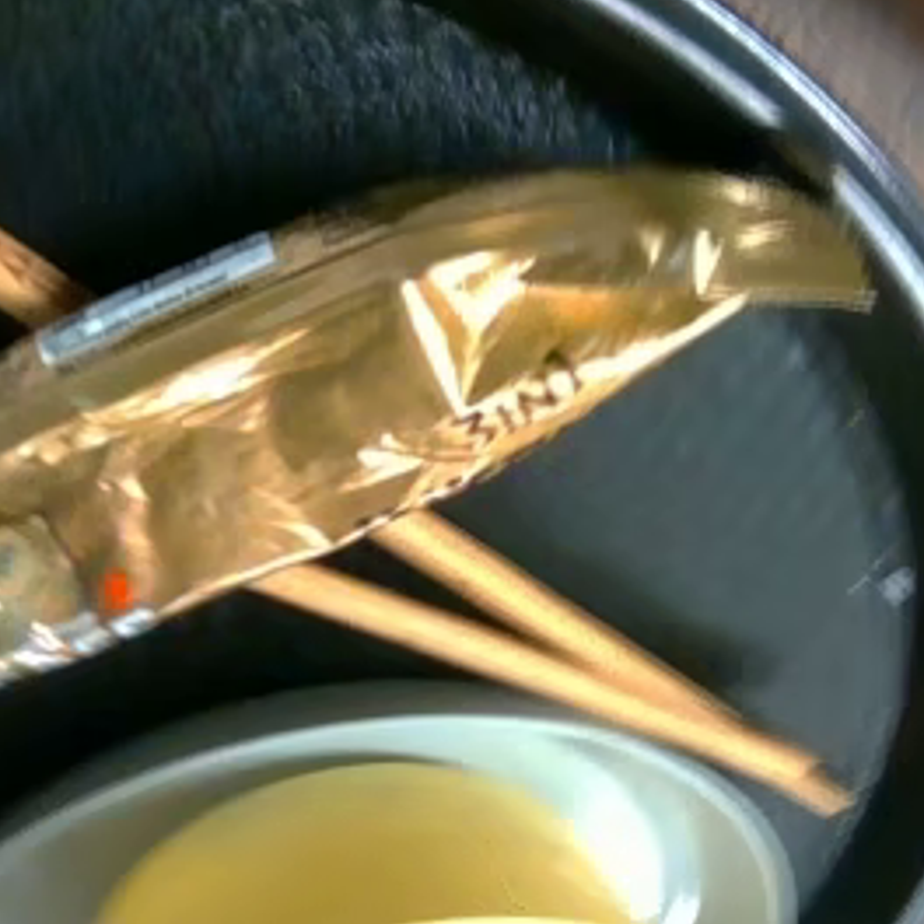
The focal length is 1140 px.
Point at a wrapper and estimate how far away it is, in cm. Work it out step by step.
Position in the image: (264, 400)
Edges: (103, 303), (226, 589)
Apparent size = sqrt((226 - 103)^2 + (589 - 303)^2) = 311 px
Real size: about 3.8 cm
Depth = focal length * real size / apparent size = 1140 * 3.8 / 311 = 13.9 cm
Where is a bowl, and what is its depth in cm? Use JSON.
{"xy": [372, 852], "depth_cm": 17.4}
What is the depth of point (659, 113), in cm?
14.4
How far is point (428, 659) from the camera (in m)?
0.194
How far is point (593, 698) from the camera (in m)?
0.202
